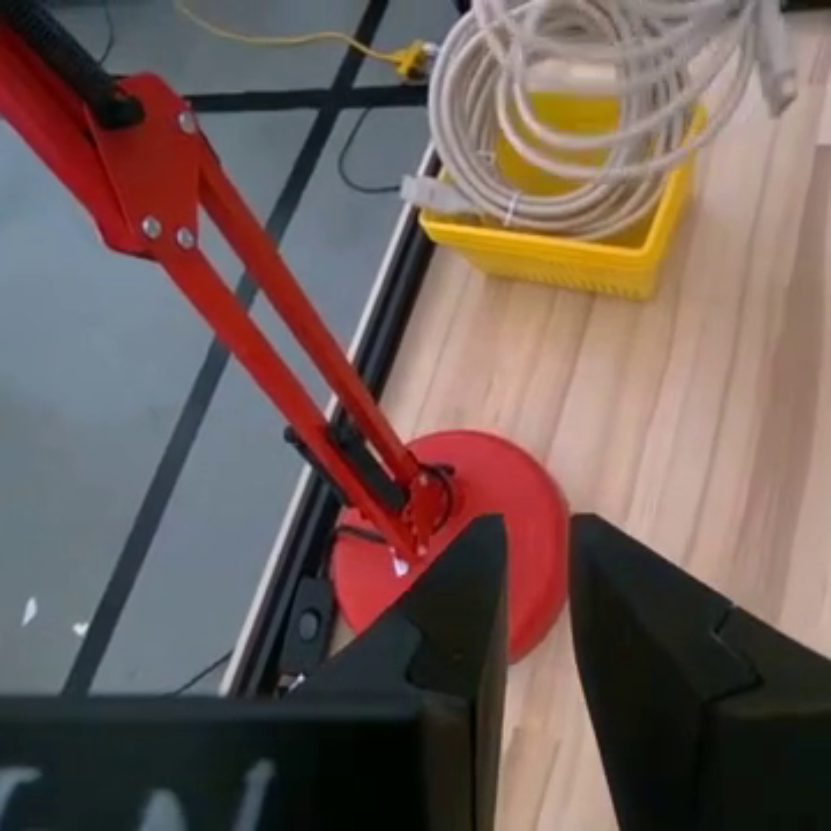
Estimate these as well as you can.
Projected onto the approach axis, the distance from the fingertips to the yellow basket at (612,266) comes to 0.337 m.
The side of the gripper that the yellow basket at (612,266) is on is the right.
